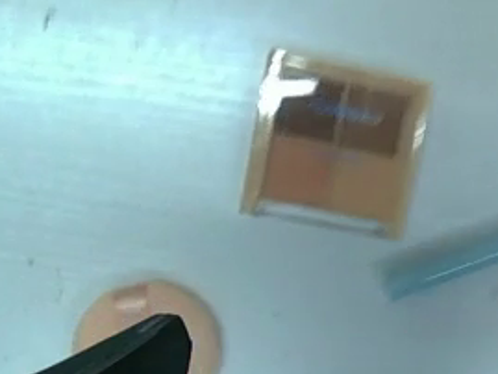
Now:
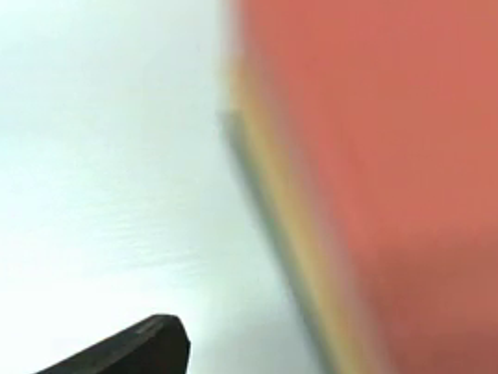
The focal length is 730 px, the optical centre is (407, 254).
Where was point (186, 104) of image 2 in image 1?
out of view
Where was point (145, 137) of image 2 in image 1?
out of view
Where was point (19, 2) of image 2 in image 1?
out of view
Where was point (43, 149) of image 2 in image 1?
out of view
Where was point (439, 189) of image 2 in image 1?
out of view
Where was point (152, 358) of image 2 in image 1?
on the gripper
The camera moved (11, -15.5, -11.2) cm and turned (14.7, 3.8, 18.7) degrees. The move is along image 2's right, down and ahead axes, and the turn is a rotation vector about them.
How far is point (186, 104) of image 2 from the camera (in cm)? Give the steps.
Same point in image 1: out of view, so can't triangulate
Depth ≈ 46.5 cm
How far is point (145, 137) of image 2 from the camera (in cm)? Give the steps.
Same point in image 1: out of view, so can't triangulate
Depth ≈ 45.6 cm
